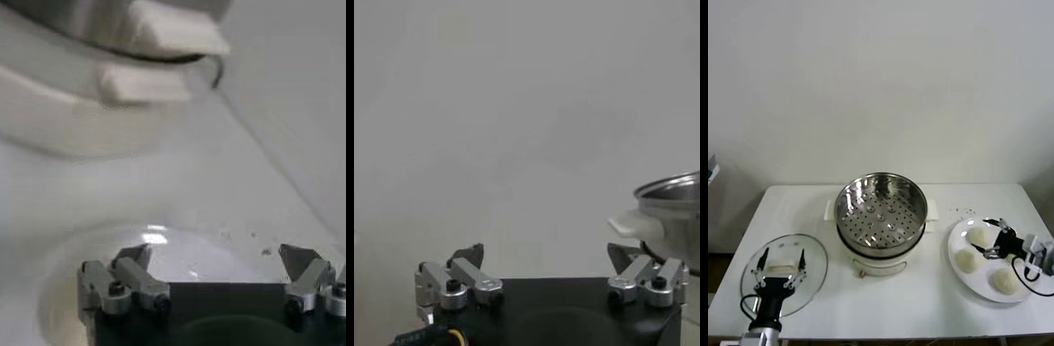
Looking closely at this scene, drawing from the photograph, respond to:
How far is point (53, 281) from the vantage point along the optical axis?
0.274 meters

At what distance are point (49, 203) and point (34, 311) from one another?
112 millimetres

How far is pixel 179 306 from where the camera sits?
15.0 cm

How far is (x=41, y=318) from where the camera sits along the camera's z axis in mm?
258

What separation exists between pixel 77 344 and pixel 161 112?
25.5 centimetres

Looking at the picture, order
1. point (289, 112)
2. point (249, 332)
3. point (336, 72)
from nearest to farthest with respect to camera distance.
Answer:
1. point (249, 332)
2. point (336, 72)
3. point (289, 112)

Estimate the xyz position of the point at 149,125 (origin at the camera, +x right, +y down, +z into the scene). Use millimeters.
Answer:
(-27, -56, 406)

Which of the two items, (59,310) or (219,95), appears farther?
(219,95)

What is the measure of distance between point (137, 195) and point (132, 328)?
0.261m

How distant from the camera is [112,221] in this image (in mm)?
357

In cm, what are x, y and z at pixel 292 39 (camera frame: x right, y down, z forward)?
(18.7, -21.0, 52.5)

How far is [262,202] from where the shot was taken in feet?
1.596

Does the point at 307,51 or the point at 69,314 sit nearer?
the point at 69,314

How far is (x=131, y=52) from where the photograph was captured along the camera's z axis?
0.298 meters

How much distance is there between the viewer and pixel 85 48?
28.7 centimetres

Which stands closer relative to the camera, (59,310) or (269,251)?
(59,310)

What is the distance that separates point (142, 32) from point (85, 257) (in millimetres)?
189

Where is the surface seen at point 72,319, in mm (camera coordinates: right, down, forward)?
(-76, 112, 267)

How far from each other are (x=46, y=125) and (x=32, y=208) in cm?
8.2

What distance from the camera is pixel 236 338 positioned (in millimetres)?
127

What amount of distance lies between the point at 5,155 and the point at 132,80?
0.158 meters

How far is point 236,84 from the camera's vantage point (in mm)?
621

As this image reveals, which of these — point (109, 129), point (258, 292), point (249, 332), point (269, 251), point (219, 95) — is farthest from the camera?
point (219, 95)
